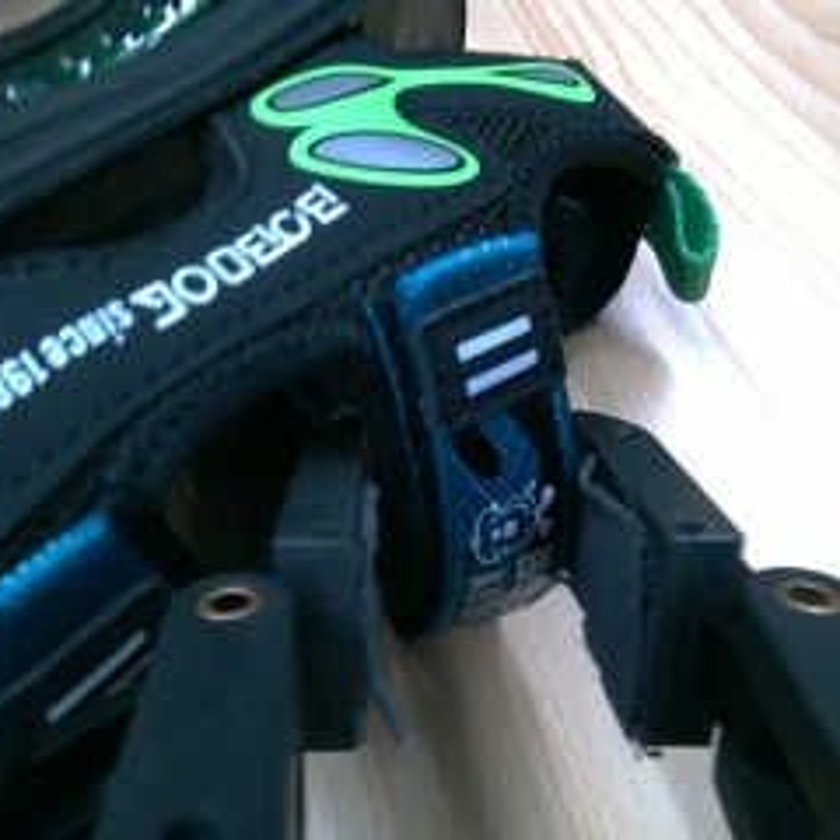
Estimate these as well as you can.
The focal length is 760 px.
Does the green strap surpass 25 mm in width?
no

